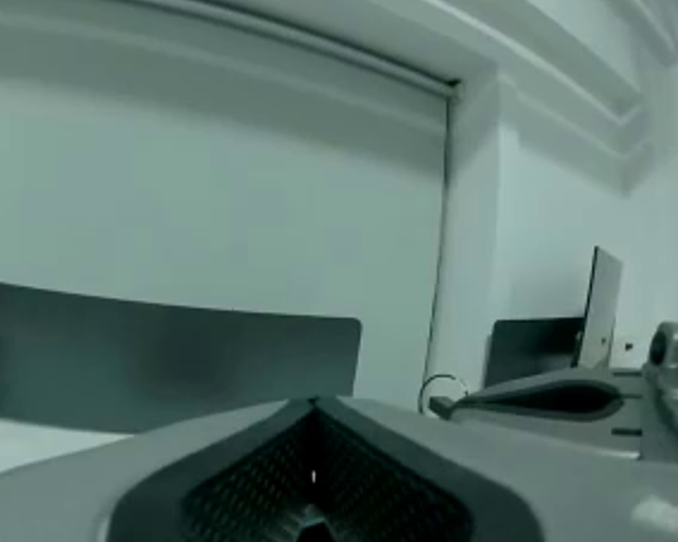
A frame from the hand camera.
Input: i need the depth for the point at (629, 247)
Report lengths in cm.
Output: 150.6 cm
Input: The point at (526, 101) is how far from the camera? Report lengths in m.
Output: 1.142 m
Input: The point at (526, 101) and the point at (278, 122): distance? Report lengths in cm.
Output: 90.6 cm
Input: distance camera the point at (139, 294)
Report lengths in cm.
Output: 80.9 cm
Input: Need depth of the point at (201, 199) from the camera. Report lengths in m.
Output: 0.858 m
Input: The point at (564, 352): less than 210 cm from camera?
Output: yep
